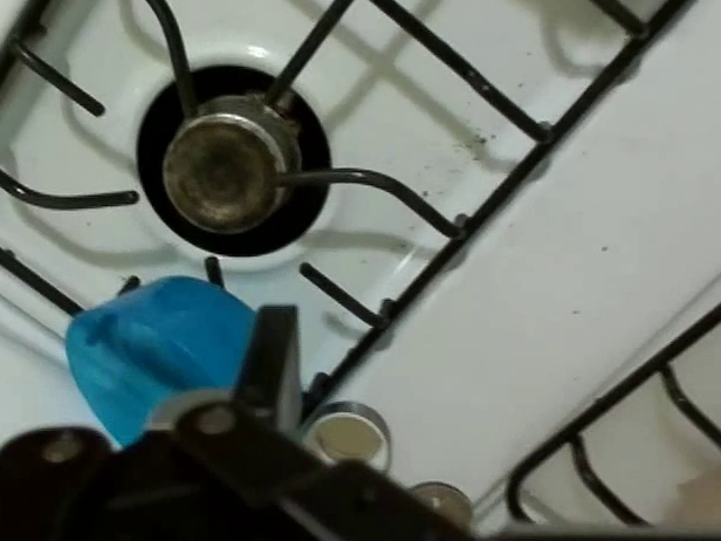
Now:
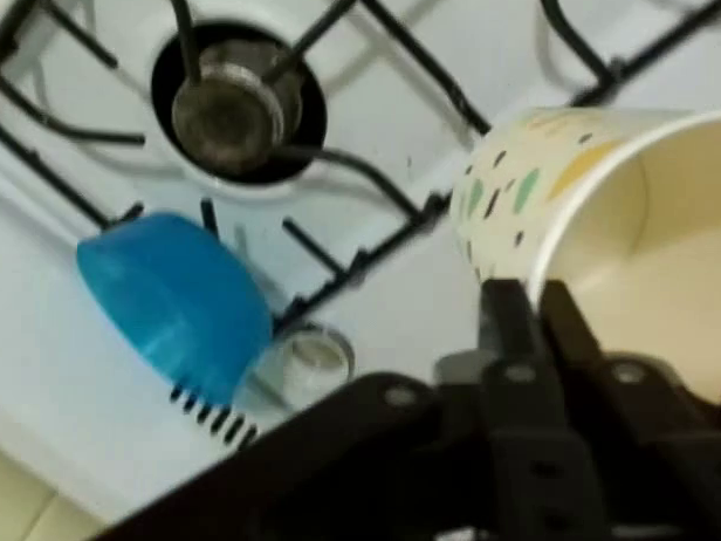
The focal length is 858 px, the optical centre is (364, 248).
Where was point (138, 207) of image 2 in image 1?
[135, 280]
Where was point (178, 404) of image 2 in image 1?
hidden
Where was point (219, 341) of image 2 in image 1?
hidden
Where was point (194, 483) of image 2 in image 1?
on the gripper
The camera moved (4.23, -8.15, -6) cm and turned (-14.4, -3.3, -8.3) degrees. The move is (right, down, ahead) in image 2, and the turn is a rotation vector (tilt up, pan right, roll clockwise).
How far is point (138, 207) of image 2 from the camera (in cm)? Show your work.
Match in image 1: (135, 280)
Lens distortion: small
Corrected for the turn = (135, 280) rotated by (14.4, 3.3, 8.3) degrees = (195, 33)
Shift in y = 33 - 207 = -174 px
Pixels from centre = 33 - 248 = -215 px
Depth = (focal length * move down - pixels from centre * move ahead) / shift = (858 * (-8.15) - (-215) * (-6)) / (-174) = (-6992.7 - 1290) / (-174) = -8282.7 / (-174) = 47.6 cm
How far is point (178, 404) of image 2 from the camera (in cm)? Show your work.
Match in image 1: hidden, so can't triangulate
Depth ~ 52.6 cm
